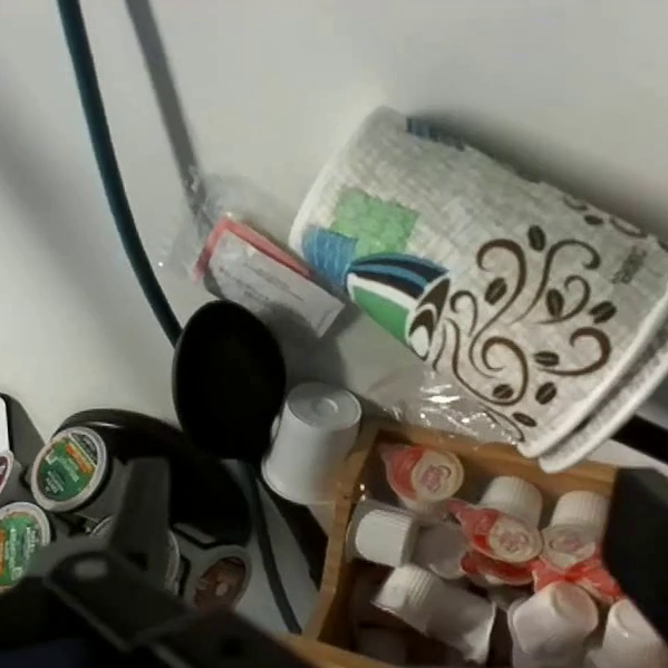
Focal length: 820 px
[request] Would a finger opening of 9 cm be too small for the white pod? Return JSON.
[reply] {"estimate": false}
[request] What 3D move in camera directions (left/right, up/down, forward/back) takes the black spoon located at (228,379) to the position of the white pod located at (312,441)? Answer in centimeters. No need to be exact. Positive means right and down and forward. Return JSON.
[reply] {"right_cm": 4, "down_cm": 3, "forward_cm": 0}
